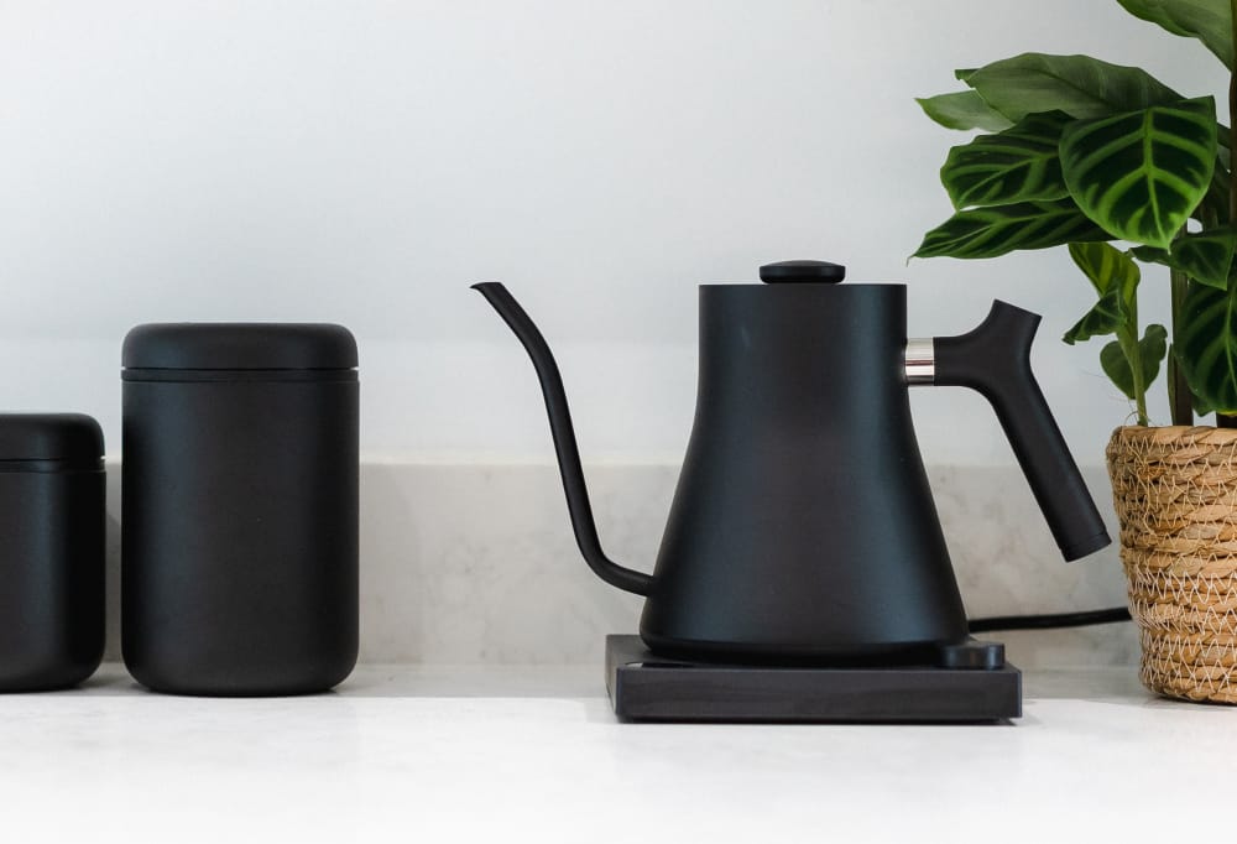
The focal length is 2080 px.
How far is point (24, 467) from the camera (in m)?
0.99
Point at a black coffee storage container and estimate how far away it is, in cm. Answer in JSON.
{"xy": [240, 509], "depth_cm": 96.5}
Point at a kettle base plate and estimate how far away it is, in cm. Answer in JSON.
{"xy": [807, 691], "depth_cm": 93.1}
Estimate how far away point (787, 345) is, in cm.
96.0
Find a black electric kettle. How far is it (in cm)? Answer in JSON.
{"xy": [815, 474], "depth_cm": 95.2}
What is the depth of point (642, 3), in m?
1.14
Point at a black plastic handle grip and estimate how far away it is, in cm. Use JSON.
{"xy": [1024, 420], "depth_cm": 95.7}
